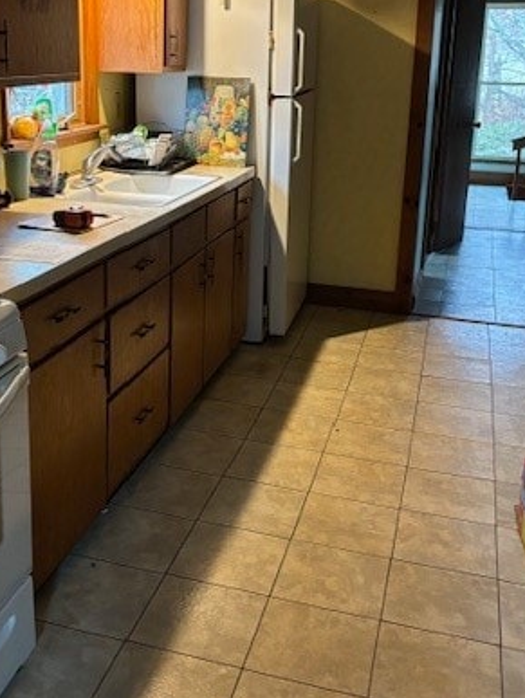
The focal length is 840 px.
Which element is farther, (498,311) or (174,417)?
(498,311)

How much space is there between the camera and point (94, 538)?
2.61 meters

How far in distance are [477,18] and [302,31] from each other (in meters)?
2.76

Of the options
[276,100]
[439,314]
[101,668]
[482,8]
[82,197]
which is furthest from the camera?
[482,8]

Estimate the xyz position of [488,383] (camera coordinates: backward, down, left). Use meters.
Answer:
(-3.96, 0.15, -1.02)

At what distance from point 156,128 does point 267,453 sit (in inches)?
68.6

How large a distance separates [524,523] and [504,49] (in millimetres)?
8830

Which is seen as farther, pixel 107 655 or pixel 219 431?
pixel 219 431

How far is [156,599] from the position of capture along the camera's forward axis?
2.36 metres

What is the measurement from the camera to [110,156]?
368cm

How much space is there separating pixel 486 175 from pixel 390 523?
720 centimetres

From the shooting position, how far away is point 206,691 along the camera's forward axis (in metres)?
2.06

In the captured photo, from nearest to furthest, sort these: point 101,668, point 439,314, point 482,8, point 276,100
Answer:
point 101,668 → point 276,100 → point 439,314 → point 482,8

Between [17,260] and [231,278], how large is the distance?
1748mm

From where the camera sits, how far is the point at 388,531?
2.76 m

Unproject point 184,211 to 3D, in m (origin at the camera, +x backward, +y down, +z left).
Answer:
(-3.03, -0.50, 0.28)

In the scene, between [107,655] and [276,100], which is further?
[276,100]

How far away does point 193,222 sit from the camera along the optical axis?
10.4 ft

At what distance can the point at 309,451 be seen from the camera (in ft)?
10.6

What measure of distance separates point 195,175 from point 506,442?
1675mm

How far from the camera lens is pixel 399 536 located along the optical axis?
8.96 ft

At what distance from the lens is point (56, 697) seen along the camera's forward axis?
2004 millimetres

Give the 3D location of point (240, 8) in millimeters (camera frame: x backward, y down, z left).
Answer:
(-3770, -1564, 97)
